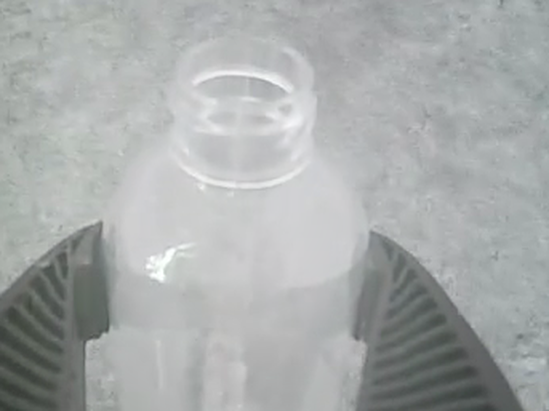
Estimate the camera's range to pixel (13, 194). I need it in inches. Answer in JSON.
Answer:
{"answer_in": 10.4}
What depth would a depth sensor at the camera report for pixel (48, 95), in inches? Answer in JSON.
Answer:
{"answer_in": 10.7}
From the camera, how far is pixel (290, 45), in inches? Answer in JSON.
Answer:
{"answer_in": 11.2}
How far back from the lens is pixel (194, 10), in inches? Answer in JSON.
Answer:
{"answer_in": 11.2}
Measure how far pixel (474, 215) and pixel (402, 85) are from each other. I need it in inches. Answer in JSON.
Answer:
{"answer_in": 2.3}
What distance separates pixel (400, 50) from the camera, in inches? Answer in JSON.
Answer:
{"answer_in": 11.4}
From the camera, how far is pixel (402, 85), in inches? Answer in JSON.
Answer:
{"answer_in": 11.3}
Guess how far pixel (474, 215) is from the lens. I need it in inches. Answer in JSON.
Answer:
{"answer_in": 11.0}
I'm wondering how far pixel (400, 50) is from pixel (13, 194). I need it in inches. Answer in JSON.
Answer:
{"answer_in": 6.3}
